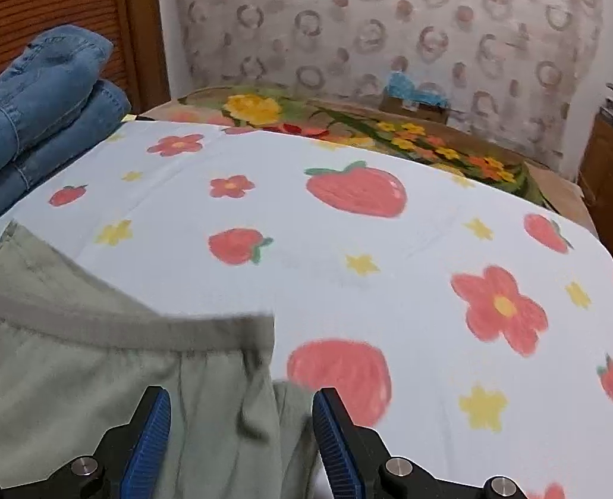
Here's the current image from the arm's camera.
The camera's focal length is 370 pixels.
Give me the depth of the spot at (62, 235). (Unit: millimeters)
about 235 millimeters
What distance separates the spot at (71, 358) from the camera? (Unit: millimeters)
about 141 millimeters
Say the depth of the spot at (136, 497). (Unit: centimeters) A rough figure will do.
about 7 centimeters
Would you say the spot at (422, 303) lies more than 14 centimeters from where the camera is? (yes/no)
yes
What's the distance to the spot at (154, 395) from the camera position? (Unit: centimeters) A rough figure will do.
about 10 centimeters
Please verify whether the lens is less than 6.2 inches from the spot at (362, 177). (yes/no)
no
